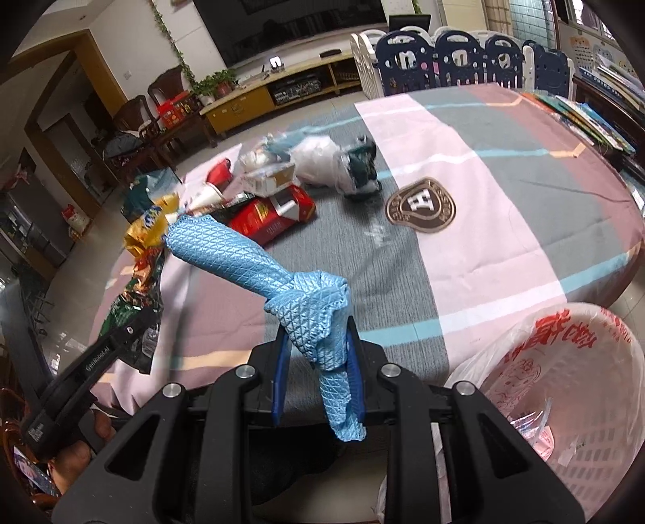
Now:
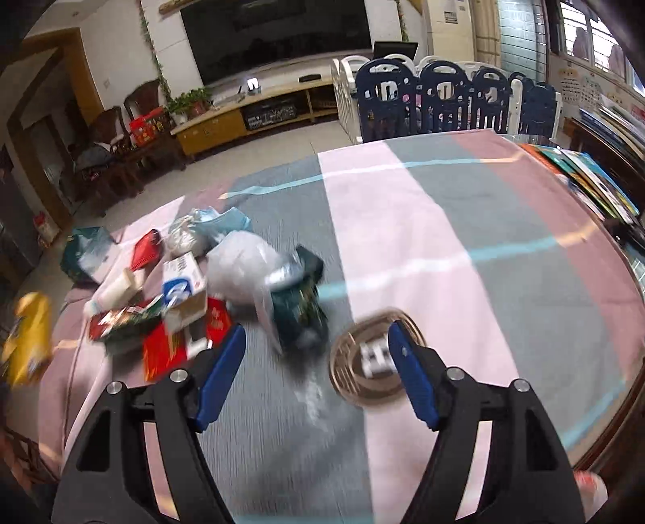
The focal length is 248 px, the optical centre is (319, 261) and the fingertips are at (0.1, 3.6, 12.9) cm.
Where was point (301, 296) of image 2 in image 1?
[366, 155]
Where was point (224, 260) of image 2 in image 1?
[306, 149]
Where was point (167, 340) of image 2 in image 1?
[256, 212]
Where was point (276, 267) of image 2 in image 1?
[345, 147]
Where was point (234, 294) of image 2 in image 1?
[313, 174]
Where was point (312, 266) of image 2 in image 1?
[370, 144]
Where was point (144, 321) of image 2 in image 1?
[234, 206]
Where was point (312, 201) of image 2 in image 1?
[357, 131]
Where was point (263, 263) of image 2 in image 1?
[335, 148]
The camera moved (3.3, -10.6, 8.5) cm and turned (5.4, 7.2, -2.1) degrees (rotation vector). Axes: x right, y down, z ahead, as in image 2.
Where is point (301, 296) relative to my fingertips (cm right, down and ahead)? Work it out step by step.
Match in image 1: (366, 155)
Lens distortion: too large to triangulate
Depth ≈ 16.0 cm
Right of the camera = (x − centre x) × depth / focal length = (301 − 319) × 16.0 / 248 = -1.2 cm
Down from the camera = (y − centre y) × depth / focal length = (296 − 261) × 16.0 / 248 = 2.3 cm
From the fingertips = (right, down, depth) − fingertips = (-1.2, 2.3, 16.0) − (0.1, 3.6, 12.9) = (-1.3, -1.3, 3.1) cm
Between the fingers? no
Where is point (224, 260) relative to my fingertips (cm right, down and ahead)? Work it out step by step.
Match in image 1: (306, 149)
Lens distortion: too large to triangulate
Depth ≈ 19.4 cm
Right of the camera ≈ -7.8 cm
Down from the camera ≈ -0.1 cm
From the fingertips = (right, down, depth) − fingertips = (-7.8, -0.1, 19.4) − (0.1, 3.6, 12.9) = (-7.9, -3.7, 6.5) cm
Between the fingers? no
